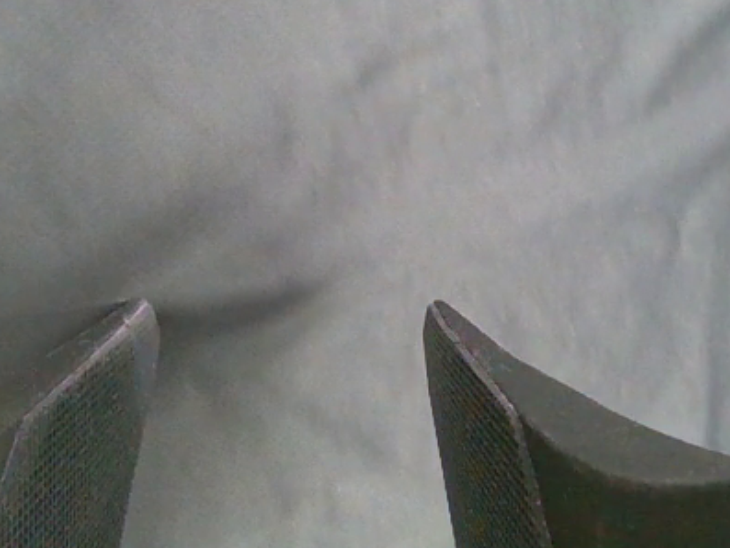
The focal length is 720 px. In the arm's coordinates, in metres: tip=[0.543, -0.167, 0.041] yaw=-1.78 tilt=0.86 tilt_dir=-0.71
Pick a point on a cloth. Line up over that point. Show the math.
Cloth: at (293, 59)
Going straight down, the gripper lands at: (254, 298)
Error right in the picture: about 0.009 m
Error up in the picture: about 0.053 m
Picture right, in the arm's axes = (cos(yaw), sin(yaw)) = (cos(-1.78), sin(-1.78)) = (-0.208, -0.978)
Picture up, in the arm's axes = (-sin(yaw), cos(yaw)) = (0.978, -0.208)
Move = error right * picture right + error up * picture up = 0.009 * (-0.208, -0.978) + 0.053 * (0.978, -0.208) = (0.050, -0.020) m
Target = tip + move = (0.543, -0.167) + (0.050, -0.020) = (0.593, -0.187) m
Distance to move = sqrt(0.050^2 + (-0.020)^2) = 0.054 m
Lined up before moving (within 0.02 m)? 0.054 >= 0.02, so no
